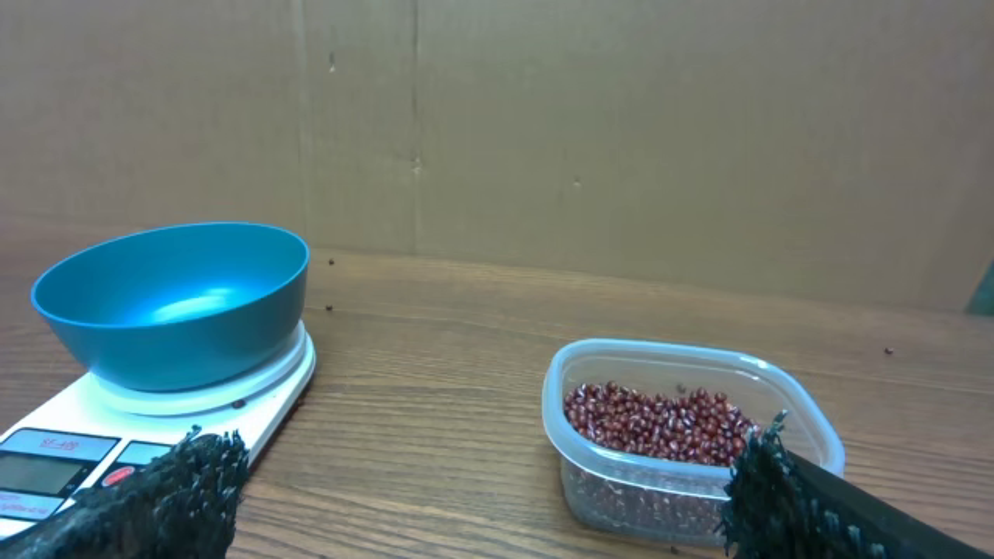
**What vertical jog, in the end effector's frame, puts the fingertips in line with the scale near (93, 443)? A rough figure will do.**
Shift 15 centimetres down.

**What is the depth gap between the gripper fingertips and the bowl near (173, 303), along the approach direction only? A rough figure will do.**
29 centimetres along the approach axis.

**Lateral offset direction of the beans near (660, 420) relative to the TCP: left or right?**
Should be right.

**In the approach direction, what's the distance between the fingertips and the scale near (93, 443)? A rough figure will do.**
16 centimetres in the pointing direction.

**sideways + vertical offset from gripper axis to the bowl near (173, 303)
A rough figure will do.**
Shift 26 centimetres to the left and 12 centimetres down.

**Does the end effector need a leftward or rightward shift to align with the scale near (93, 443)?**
For the scale near (93, 443), it's left.

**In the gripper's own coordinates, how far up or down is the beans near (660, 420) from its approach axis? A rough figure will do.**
You'd move 15 centimetres down.

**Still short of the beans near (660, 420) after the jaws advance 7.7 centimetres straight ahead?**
Yes.

